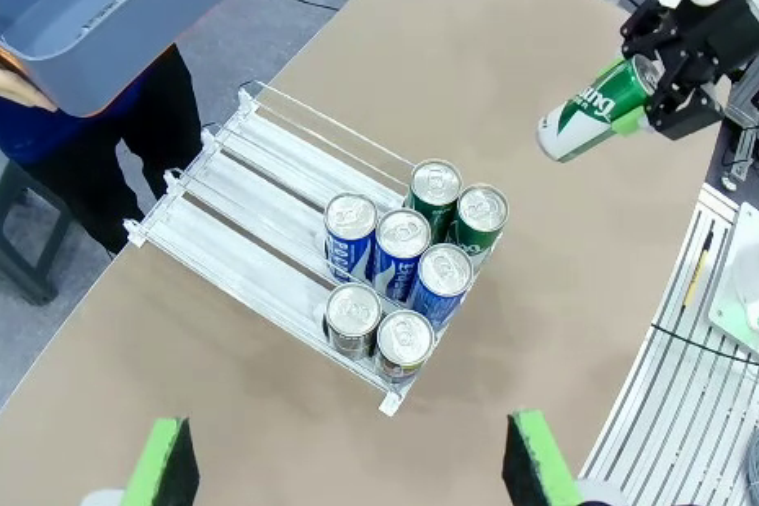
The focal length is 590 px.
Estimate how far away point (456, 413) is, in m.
0.622
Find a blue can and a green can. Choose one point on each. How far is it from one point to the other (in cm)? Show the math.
Blue can: pixel (351, 214), depth ≈ 55.7 cm
Green can: pixel (434, 177), depth ≈ 57.3 cm
Gap across the image ≈ 9.0 cm
Depth gap = 57.3 − 55.7 = 1.6 cm
Distance = √(gap across the image² + depth gap²) = √(9.0² + 1.6²) = 9.1 cm
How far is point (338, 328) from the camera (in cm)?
53.0
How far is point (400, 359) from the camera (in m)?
0.520
